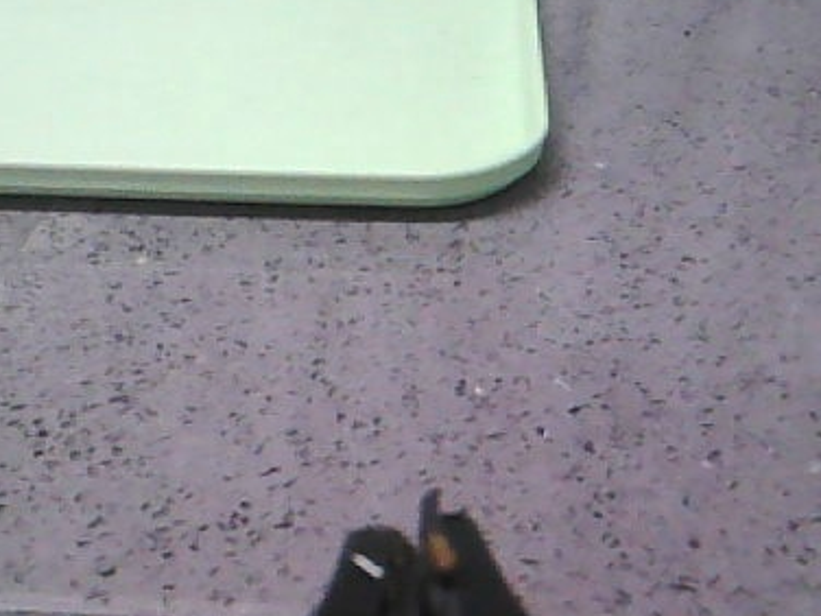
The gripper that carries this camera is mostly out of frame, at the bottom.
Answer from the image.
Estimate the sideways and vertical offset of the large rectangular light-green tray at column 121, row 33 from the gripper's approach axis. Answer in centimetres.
10.1 centimetres left; 3.0 centimetres up.
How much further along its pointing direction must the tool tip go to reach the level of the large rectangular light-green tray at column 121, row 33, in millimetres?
289 millimetres.
